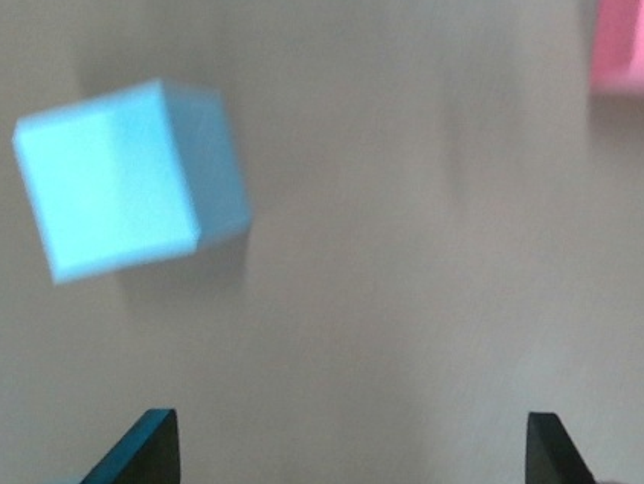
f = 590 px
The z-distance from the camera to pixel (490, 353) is 27cm.
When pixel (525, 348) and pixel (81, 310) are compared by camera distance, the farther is pixel (81, 310).
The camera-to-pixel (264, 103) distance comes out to 27cm.
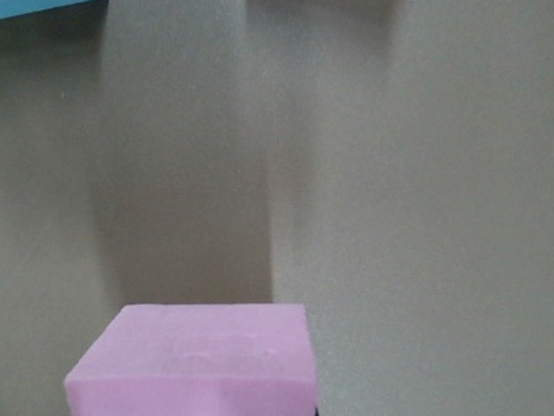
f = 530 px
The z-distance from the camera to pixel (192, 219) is 23cm.
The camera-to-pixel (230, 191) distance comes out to 23cm.
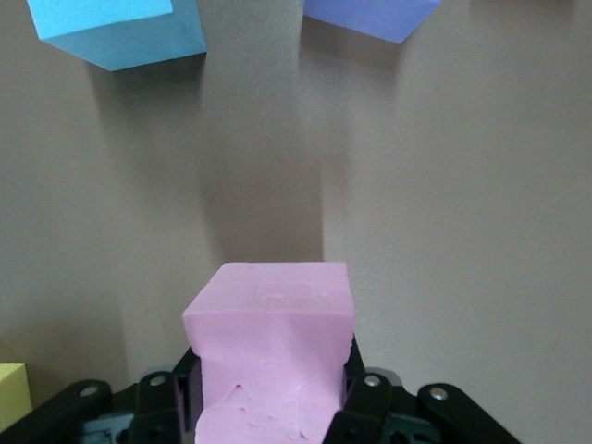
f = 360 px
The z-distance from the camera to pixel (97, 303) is 24cm.
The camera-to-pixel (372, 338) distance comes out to 25cm.
